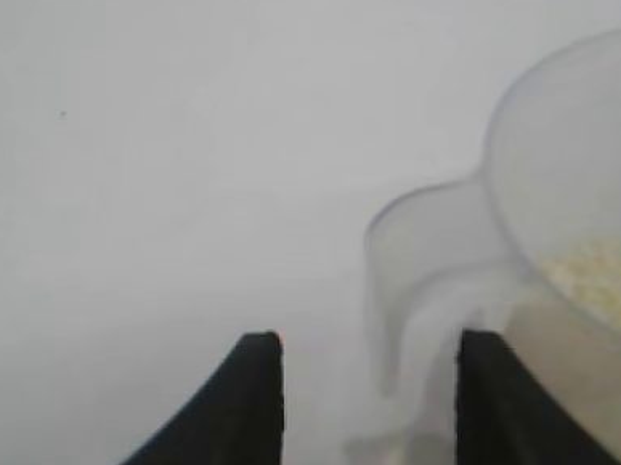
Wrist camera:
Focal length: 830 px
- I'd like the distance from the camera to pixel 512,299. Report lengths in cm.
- around 19.6 centimetres
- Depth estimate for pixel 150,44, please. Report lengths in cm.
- around 29.0 centimetres
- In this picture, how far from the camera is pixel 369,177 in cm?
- around 23.2 centimetres
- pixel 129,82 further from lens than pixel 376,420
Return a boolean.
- true
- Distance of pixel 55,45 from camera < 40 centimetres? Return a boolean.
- true
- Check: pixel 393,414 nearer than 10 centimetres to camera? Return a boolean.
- false
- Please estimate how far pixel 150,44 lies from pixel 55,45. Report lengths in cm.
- around 3.3 centimetres
